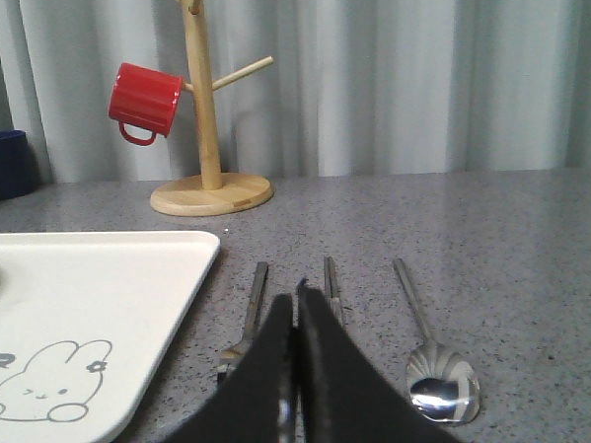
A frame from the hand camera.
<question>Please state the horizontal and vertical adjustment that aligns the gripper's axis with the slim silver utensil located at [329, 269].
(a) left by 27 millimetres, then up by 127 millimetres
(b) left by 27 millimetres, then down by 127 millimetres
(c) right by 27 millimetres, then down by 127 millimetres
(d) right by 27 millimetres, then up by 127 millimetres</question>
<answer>(c) right by 27 millimetres, then down by 127 millimetres</answer>
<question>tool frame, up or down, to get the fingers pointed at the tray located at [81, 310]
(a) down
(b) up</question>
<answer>(a) down</answer>
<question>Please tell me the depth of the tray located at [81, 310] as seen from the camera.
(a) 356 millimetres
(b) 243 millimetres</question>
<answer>(a) 356 millimetres</answer>
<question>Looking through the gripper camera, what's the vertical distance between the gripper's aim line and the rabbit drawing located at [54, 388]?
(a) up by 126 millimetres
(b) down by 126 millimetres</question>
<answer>(b) down by 126 millimetres</answer>
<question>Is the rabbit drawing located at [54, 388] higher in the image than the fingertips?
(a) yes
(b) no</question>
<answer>(b) no</answer>
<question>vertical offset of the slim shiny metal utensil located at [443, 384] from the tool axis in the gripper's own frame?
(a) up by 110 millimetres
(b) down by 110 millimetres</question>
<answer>(b) down by 110 millimetres</answer>
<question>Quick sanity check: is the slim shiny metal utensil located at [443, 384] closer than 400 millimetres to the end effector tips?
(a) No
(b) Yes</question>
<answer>(b) Yes</answer>
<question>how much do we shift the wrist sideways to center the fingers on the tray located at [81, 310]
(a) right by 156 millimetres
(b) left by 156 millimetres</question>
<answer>(b) left by 156 millimetres</answer>
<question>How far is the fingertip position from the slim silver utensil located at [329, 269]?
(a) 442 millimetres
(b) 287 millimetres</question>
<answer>(b) 287 millimetres</answer>
